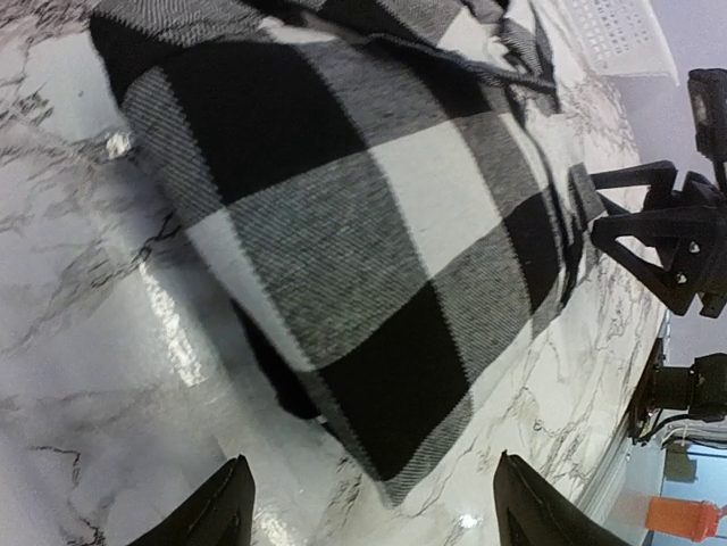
The Euclidean distance from the gripper fingertips to the cloth @ (372, 173) is 7.9 cm.
